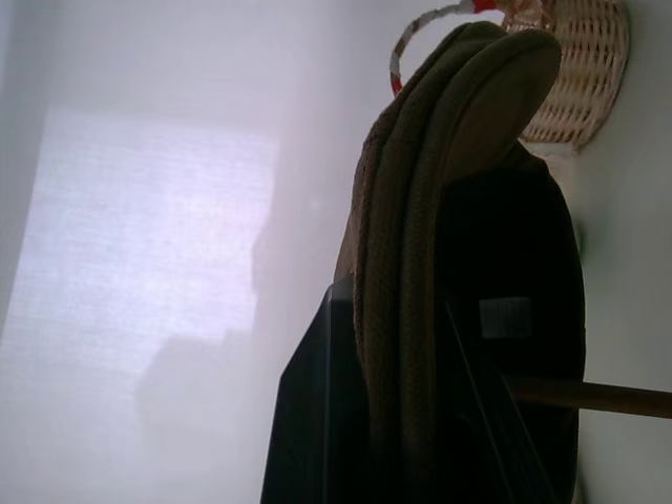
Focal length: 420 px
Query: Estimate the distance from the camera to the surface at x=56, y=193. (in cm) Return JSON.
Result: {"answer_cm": 61.2}
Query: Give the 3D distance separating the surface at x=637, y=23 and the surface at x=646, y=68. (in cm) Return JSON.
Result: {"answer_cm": 6.0}
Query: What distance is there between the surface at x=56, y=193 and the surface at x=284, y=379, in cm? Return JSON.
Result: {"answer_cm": 69.3}
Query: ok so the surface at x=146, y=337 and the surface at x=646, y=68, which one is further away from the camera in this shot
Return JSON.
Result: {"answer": "surface at x=146, y=337"}
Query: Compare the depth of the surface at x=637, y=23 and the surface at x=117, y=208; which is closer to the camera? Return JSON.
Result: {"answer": "surface at x=637, y=23"}
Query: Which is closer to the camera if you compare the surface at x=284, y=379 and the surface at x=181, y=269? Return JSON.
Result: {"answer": "surface at x=284, y=379"}
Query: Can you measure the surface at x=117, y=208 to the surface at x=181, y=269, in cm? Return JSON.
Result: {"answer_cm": 13.1}
